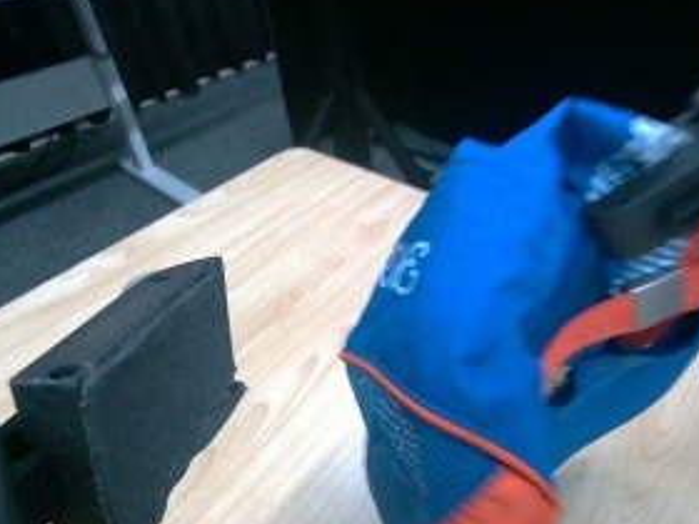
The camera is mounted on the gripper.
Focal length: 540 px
Tell me the distance between the surface at <250, 23> and the surface at <665, 263>.
A: 11.1 m
B: 5.4 m
C: 2.6 m

C

Of the two, the surface at <106, 61> and the surface at <665, 263>, which is closest to the camera?
A: the surface at <665, 263>
B: the surface at <106, 61>

A

What's the camera's distance to the surface at <383, 28>?
A: 1.0 m
B: 3.9 m
C: 1.5 m
D: 2.5 m

C

Camera-wise, the surface at <572, 258> or the surface at <325, 467>, which is closer?
A: the surface at <572, 258>
B: the surface at <325, 467>

A

Where along the depth axis is the surface at <250, 23>, counting from the camera?
A: 9.6 m
B: 2.5 m
C: 4.9 m
D: 1.3 m

B

Give me the range from the camera to the surface at <171, 106>.
A: 4.8 m
B: 2.3 m

B

What distance separates the surface at <325, 467> from the surface at <106, 61>?
A: 5.0 m
B: 1.6 m
C: 2.8 m

B

